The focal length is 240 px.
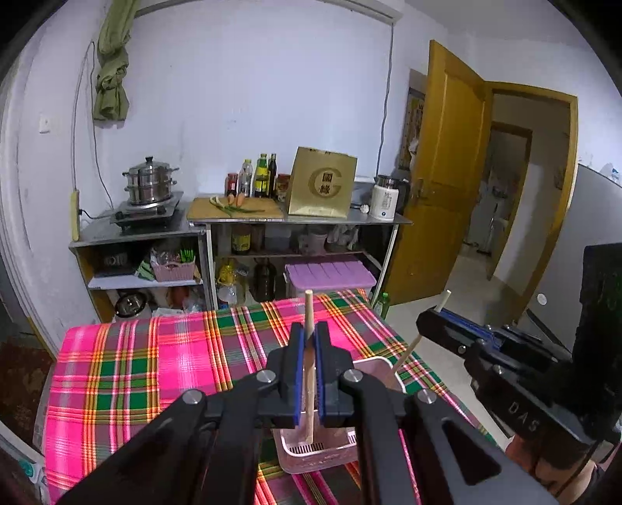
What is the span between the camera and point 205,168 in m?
1.224

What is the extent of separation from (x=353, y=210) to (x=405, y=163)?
2.386 feet

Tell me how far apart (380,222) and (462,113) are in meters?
1.049

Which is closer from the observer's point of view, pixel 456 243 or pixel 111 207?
pixel 111 207

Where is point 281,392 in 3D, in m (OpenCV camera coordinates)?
(-0.009, 0.044, 0.074)

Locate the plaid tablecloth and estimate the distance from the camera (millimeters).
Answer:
(155, 365), 352 millimeters

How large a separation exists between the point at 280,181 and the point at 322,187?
1.361 ft

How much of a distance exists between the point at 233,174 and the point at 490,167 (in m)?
3.657

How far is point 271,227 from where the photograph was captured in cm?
141.6

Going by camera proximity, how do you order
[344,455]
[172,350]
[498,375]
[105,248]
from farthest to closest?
[105,248], [172,350], [344,455], [498,375]

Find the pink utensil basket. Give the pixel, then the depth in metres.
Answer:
(315, 452), 0.191 metres

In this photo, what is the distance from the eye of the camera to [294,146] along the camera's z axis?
1329mm

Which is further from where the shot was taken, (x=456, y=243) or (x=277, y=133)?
(x=456, y=243)

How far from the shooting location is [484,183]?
2741mm

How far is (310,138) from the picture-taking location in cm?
133.1

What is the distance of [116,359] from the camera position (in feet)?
1.089

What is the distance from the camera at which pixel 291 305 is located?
57.6cm

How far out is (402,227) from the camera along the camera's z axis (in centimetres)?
138.9

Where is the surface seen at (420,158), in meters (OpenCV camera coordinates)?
(0.669, -0.643, 1.205)

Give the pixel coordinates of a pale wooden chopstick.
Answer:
(308, 373)
